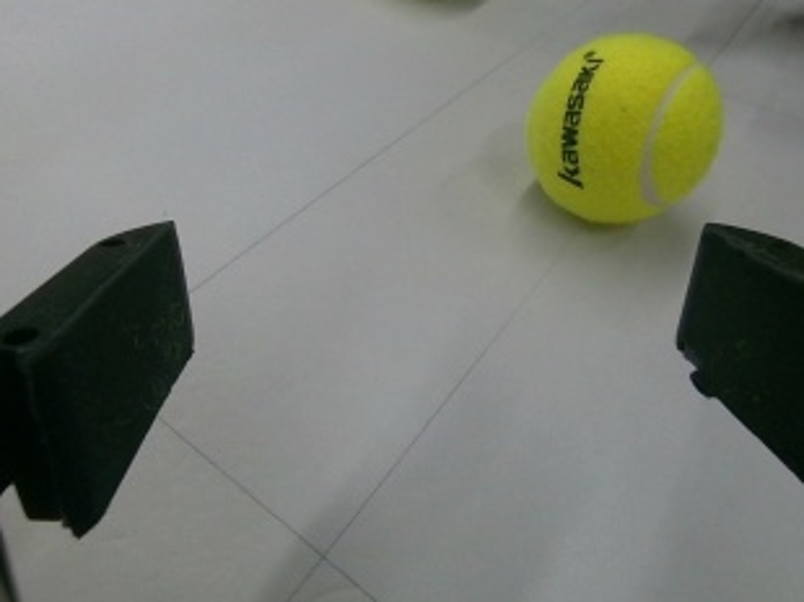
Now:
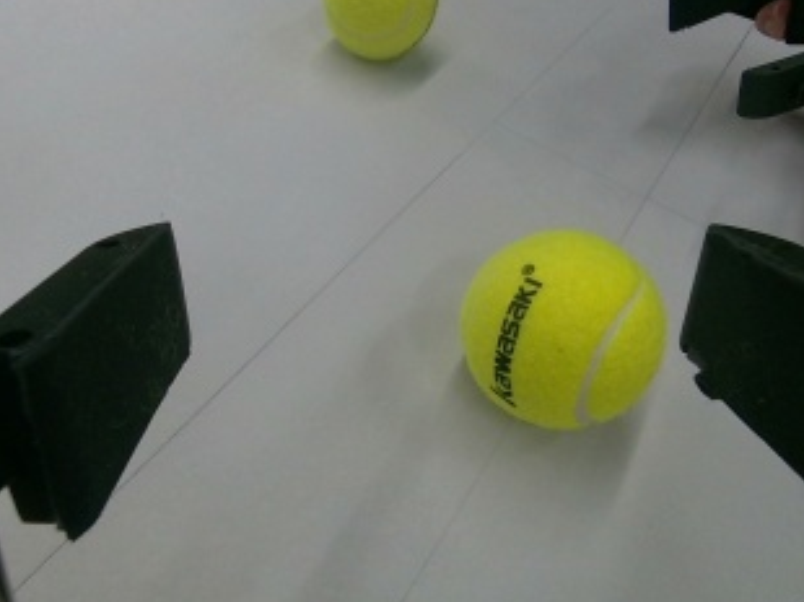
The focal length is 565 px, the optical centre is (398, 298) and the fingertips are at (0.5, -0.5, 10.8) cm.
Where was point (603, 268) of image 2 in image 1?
[659, 45]
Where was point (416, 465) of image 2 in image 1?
[483, 269]
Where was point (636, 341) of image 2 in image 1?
[695, 101]
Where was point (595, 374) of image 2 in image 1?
[658, 131]
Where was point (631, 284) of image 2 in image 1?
[686, 57]
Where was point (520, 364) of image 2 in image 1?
[586, 131]
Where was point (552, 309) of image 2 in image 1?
[614, 76]
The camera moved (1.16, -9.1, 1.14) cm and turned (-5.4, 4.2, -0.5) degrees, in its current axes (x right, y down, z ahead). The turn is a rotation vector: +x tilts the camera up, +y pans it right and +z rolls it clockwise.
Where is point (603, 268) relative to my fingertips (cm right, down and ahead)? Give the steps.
Same point in image 1: (659, 45)
Lens distortion: small
With the camera's turn undone = (659, 45) rotated by (5.4, -4.2, 0.5) degrees = (624, -10)
Parallax in y = -10 - 268 = -278 px
Pixels from centre = -10 - 298 = -308 px
Depth = (focal length * move down - pixels from centre * move ahead) / parallax = (565 * (-9.1) - (-308) * 1.14) / (-278) = (-5141.5 - (-351.12)) / (-278) = -4790.38 / (-278) = 17.2 cm
Right of the camera = (x - centre x) * depth / focal length = (603 - 398) * 17.2 / 565 = 6.2 cm
Down from the camera = (y - centre y) * depth / focal length = (268 - 298) * 17.2 / 565 = -0.9 cm
Offset = (right, down, depth) - fingertips = (6.2, -0.9, 17.2) - (0.5, -0.5, 10.8) = (5.7, -0.4, 6.4) cm
Between the fingers? no
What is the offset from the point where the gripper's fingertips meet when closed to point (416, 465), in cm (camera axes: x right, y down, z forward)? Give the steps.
Same point in image 1: (483, 269)
Lens distortion: small
With the camera's turn undone = (483, 269) rotated by (5.4, -4.2, 0.5) degrees = (442, 216)
Parallax in y = 216 - 465 = -249 px
Pixels from centre = 216 - 298 = -82 px
Depth = (focal length * move down - pixels from centre * move ahead) / parallax = (565 * (-9.1) - (-82) * 1.14) / (-249) = (-5141.5 - (-93.48)) / (-249) = -5048.02 / (-249) = 20.3 cm
Right of the camera = (x - centre x) * depth / focal length = (416 - 398) * 20.3 / 565 = 0.6 cm
Down from the camera = (y - centre y) * depth / focal length = (465 - 298) * 20.3 / 565 = 6.0 cm
Offset = (right, down, depth) - fingertips = (0.6, 6.0, 20.3) - (0.5, -0.5, 10.8) = (0.1, 6.5, 9.5) cm
Between the fingers? no
